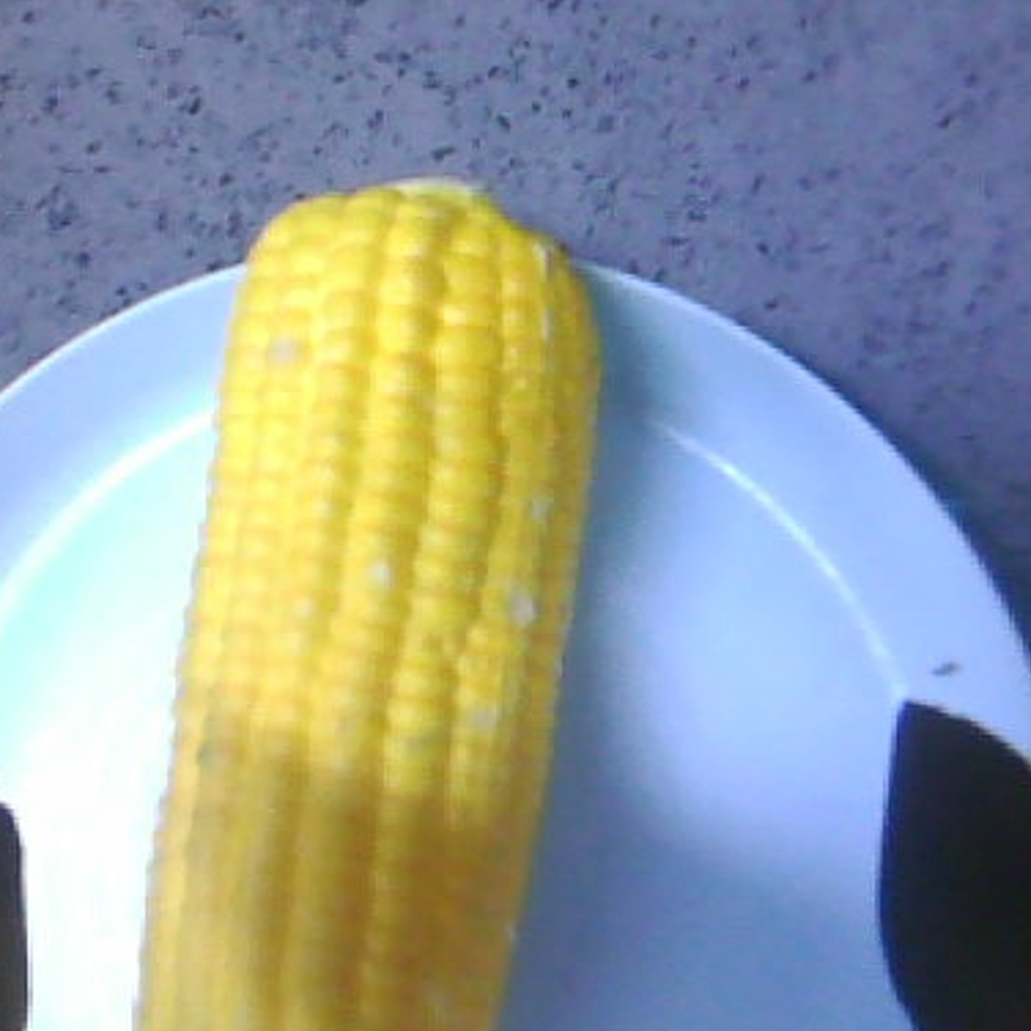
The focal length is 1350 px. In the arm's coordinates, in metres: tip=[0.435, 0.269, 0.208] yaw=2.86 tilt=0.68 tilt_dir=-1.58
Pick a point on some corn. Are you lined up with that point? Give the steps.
Corn: pixel (385, 571)
Where the gripper would land, going straight down: (594, 873)
Offset right in the picture ≈ -0.016 m
Offset up in the picture ≈ 0.035 m
Picture right, in the arm's axes = (cos(yaw), sin(yaw)) = (cos(2.86), sin(2.86)) = (-0.961, 0.278)
Picture up, in the arm's axes = (-sin(yaw), cos(yaw)) = (-0.278, -0.961)
Move = offset right × picture right + offset up × picture up = -0.016 × (-0.961, 0.278) + 0.035 × (-0.278, -0.961) = (0.006, -0.038) m
Goal = tip + move = (0.435, 0.269) + (0.006, -0.038) = (0.441, 0.231) m
Length of the move = √(0.006² + (-0.038)²) = 0.038 m
Lined up (within 0.02 m)? 0.038 ≥ 0.02, so no
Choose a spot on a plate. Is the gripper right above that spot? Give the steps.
Plate: pixel (703, 1029)
Where the gripper would land, going straight down: (594, 873)
Offset right in the picture ≈ 0.013 m
Offset up in the picture ≈ -0.021 m
Picture right, in the arm's axes = (cos(yaw), sin(yaw)) = (cos(2.86), sin(2.86)) = (-0.961, 0.278)
Picture up, in the arm's axes = (-sin(yaw), cos(yaw)) = (-0.278, -0.961)
Move = offset right × picture right + offset up × picture up = 0.013 × (-0.961, 0.278) + (-0.021) × (-0.278, -0.961) = (-0.007, 0.024) m
Goal = tip + move = (0.435, 0.269) + (-0.007, 0.024) = (0.428, 0.293) m
Length of the move = √((-0.007)² + 0.024²) = 0.025 m
Lined up (within 0.02 m)? 0.025 ≥ 0.02, so no
